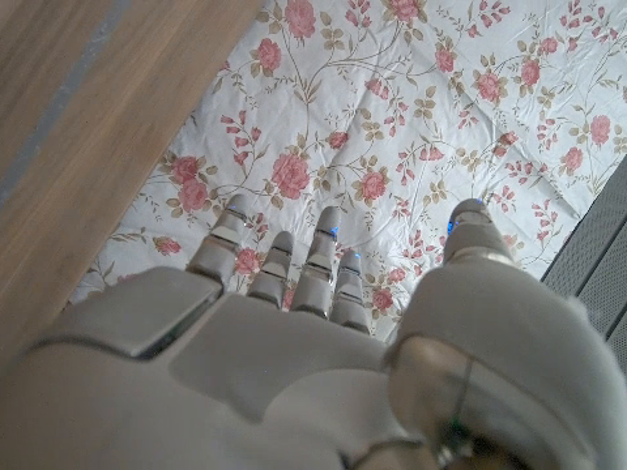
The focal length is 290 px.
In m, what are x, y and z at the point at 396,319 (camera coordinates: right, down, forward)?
(0.200, 0.186, 0.670)

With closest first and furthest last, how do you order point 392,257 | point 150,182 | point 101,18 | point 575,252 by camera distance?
point 101,18, point 150,182, point 392,257, point 575,252

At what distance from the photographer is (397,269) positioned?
0.656m

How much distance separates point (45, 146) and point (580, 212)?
101.1cm

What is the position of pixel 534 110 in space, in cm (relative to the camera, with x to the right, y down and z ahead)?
(51.2, -26.6, 63.8)

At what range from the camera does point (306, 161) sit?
0.620 meters

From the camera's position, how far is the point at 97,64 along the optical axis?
322mm

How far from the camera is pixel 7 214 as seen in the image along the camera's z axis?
33.5cm

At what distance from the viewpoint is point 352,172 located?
0.627 m

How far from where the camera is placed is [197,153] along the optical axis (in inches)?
23.42

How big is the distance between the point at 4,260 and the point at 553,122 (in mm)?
1002

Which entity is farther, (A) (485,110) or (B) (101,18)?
(A) (485,110)

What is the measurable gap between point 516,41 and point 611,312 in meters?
1.149

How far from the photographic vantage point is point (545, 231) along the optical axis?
682 millimetres

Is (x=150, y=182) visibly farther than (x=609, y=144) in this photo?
No

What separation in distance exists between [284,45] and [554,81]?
2.002 feet

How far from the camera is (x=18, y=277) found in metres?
0.409

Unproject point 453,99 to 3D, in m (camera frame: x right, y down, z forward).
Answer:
(0.310, -0.274, 0.622)

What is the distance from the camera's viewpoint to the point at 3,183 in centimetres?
30.9

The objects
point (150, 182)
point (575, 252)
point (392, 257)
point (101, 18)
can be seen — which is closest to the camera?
point (101, 18)

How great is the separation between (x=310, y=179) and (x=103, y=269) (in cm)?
43.0

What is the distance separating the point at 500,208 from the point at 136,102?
743 millimetres

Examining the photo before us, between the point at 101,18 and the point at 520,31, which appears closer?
the point at 101,18
